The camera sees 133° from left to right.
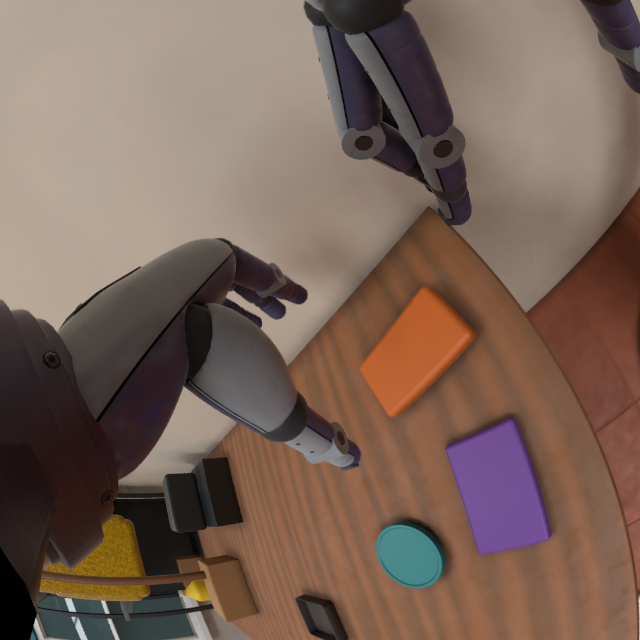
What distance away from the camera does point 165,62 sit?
12.5 cm

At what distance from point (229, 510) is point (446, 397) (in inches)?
30.49

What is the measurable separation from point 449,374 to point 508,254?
39.7cm

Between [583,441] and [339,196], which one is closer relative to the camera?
[583,441]

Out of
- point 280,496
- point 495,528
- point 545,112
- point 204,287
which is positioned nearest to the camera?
point 204,287

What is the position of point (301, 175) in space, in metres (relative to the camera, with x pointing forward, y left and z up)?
(0.257, 0.019, 0.148)

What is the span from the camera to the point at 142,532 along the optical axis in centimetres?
139.5

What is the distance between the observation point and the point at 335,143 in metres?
0.24

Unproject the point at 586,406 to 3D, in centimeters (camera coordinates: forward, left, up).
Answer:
(62.2, -94.9, -30.8)

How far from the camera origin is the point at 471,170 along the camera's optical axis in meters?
0.30

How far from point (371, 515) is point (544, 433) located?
10.80 inches

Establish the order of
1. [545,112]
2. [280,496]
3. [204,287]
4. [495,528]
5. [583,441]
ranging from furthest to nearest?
[280,496], [545,112], [495,528], [583,441], [204,287]

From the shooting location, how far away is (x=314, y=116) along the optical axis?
209 millimetres

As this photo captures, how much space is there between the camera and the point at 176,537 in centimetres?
152.8

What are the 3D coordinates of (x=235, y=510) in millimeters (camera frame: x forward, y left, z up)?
(699, 266, -600)

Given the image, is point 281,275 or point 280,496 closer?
point 281,275

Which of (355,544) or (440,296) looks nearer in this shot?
(440,296)

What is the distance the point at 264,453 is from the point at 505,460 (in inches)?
21.54

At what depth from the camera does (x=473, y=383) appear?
26.5cm

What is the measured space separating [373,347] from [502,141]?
1.178 ft

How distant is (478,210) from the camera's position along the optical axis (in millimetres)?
369

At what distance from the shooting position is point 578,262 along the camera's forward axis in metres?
0.70

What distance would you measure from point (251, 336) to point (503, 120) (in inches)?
16.04
